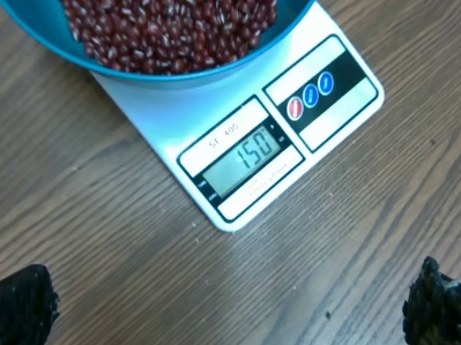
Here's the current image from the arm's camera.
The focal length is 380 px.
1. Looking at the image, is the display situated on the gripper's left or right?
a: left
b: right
b
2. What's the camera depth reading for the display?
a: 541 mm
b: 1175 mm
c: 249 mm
c
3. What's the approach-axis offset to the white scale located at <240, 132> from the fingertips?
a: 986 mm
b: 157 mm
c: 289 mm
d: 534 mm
b
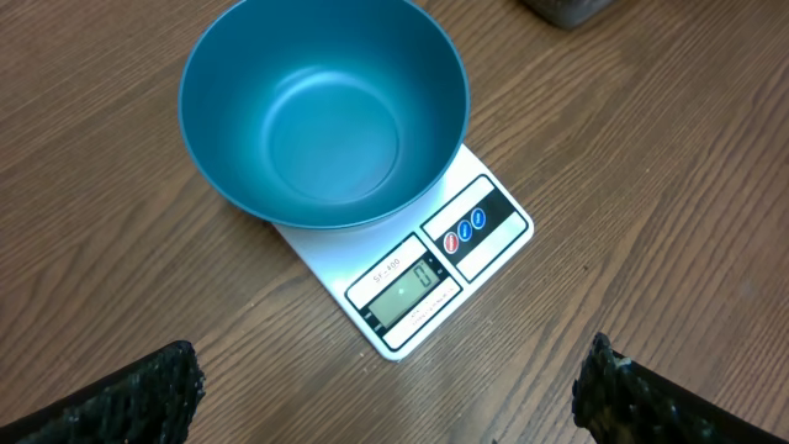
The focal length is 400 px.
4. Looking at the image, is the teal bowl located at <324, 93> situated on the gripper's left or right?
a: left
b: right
a
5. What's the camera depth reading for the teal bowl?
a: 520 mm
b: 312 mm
b
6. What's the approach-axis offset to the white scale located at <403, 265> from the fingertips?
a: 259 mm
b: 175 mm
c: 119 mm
b
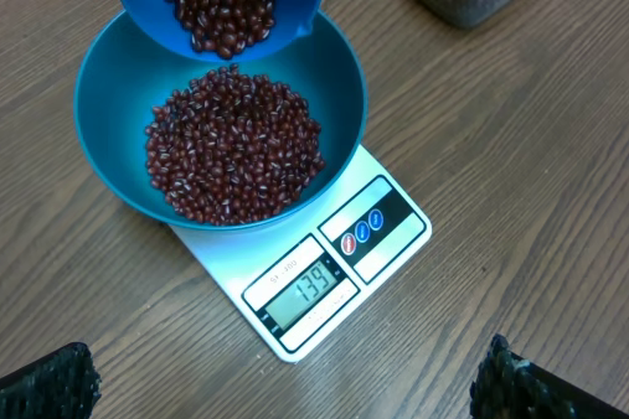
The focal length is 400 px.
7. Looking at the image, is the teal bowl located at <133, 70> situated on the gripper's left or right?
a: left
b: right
a
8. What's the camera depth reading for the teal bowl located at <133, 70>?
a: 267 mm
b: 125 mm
a
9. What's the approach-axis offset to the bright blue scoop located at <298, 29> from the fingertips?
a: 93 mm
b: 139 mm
b
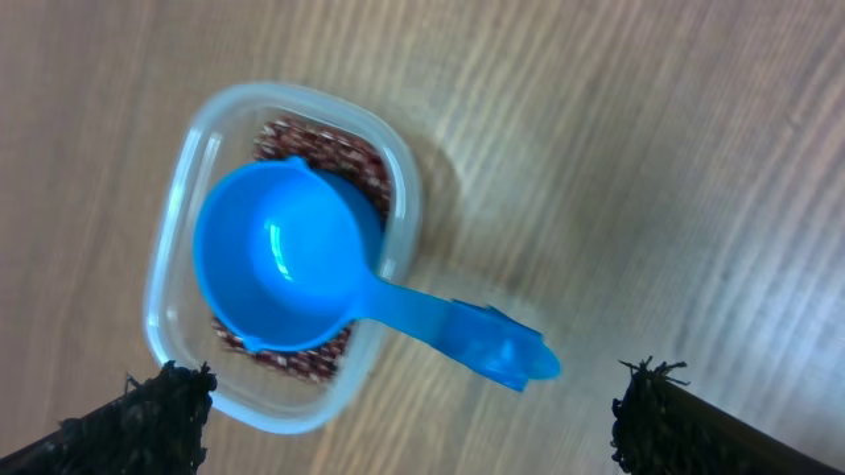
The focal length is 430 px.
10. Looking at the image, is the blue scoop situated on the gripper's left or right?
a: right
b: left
b
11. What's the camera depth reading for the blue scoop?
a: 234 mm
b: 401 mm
a
